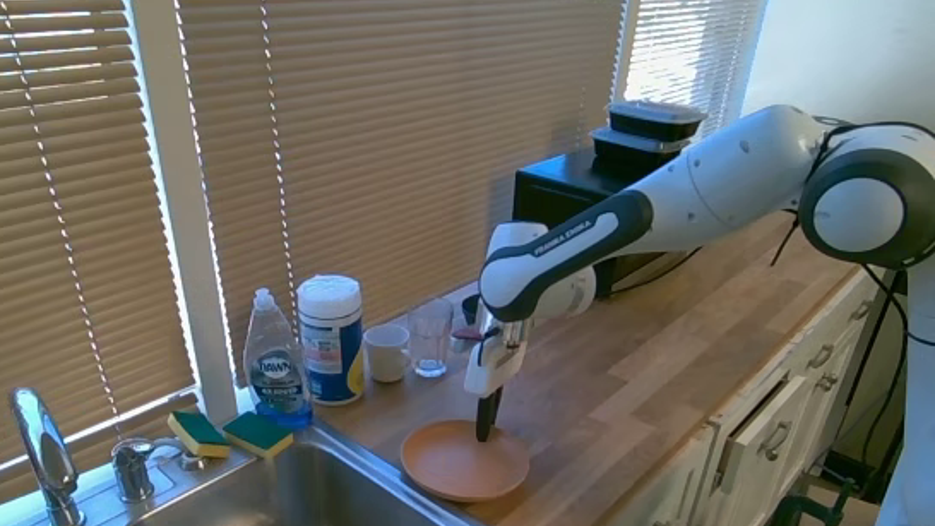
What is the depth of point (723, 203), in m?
0.740
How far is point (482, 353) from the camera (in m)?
0.994
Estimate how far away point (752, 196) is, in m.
0.724
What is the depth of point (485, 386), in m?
0.999
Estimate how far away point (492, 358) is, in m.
0.997
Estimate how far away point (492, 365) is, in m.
1.003
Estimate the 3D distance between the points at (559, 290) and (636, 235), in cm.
15.0
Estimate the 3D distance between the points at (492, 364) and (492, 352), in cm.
1.8
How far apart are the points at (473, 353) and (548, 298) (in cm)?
14.7
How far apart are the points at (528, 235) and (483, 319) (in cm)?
14.1
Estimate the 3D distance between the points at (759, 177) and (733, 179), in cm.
2.4
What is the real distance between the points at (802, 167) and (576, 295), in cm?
31.4
